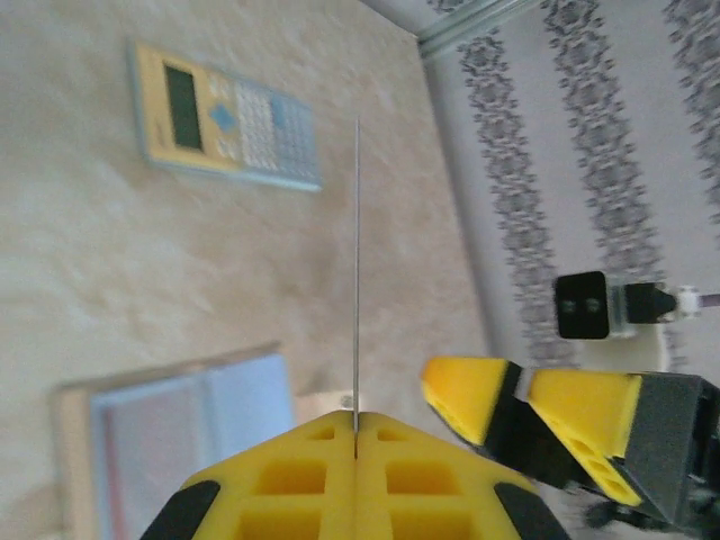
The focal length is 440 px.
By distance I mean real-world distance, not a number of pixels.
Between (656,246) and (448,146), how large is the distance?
32.9 cm

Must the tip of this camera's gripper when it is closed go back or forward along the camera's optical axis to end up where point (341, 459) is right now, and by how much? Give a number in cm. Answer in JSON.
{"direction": "back", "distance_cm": 2.4}

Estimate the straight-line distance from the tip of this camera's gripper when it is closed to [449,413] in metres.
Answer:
0.19

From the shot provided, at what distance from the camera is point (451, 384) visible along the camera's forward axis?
269mm

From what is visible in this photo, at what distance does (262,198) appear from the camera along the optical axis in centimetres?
36.1

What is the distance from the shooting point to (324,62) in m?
0.47

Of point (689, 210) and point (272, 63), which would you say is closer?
point (272, 63)

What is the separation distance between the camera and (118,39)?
285 mm

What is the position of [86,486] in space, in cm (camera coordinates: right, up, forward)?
(-13.3, -10.6, 21.8)

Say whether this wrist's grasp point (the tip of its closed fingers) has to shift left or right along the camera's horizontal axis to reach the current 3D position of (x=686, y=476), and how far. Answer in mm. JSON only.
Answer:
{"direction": "right", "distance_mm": 131}

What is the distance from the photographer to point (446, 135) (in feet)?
2.35

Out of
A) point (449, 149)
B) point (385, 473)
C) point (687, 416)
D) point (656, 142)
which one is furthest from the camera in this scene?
point (449, 149)

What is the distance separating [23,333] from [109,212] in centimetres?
8.2

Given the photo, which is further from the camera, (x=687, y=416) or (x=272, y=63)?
(x=272, y=63)

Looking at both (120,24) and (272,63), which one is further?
(272,63)

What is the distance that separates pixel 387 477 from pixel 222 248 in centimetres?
27.6

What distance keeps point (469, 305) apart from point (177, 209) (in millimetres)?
468

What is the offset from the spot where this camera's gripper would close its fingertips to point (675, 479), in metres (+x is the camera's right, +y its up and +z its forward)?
(0.124, -0.045, 0.075)

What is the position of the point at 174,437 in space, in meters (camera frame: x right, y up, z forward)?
(-0.104, -0.096, 0.258)

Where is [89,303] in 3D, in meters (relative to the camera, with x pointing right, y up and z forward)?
(-0.145, -0.016, 0.242)

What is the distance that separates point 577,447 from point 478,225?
0.58 metres

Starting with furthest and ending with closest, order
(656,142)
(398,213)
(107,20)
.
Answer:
1. (656,142)
2. (398,213)
3. (107,20)

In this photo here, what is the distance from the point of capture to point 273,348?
34.0cm

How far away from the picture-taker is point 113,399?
0.23 meters

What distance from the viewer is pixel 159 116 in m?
0.28

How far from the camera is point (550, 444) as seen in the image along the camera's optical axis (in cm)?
25.4

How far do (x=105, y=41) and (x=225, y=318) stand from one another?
19.5cm
